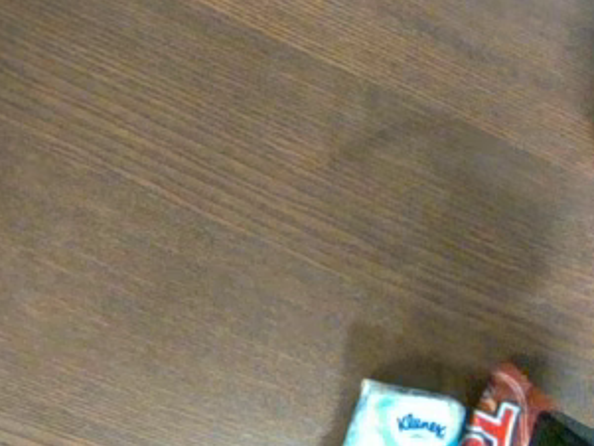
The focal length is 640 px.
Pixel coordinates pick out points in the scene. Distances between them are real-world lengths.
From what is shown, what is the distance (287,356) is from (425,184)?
0.12 meters

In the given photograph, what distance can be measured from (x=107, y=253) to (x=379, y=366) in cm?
16.5

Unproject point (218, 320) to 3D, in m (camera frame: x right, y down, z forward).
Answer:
(-0.044, 0.054, 0.351)

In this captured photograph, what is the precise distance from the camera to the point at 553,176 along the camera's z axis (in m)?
0.39

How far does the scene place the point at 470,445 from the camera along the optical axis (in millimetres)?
347

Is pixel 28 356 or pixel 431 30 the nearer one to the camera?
pixel 28 356

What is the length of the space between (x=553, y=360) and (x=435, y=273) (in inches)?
3.47

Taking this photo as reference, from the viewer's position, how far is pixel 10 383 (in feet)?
1.08

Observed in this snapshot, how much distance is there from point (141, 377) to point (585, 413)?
259mm

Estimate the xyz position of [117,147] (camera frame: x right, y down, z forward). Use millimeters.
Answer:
(-97, -41, 337)

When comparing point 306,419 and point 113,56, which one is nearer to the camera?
point 113,56

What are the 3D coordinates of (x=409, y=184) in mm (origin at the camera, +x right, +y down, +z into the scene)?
(61, -21, 369)

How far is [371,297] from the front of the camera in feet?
1.21

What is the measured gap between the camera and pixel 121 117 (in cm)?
33.7

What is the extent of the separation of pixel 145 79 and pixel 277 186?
0.09 metres

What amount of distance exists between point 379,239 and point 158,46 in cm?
16.1

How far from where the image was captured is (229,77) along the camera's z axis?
0.35m

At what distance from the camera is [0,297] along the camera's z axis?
32.7 centimetres

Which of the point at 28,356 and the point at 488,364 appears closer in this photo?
the point at 28,356

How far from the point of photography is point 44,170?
1.081ft

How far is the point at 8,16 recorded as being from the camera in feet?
1.06
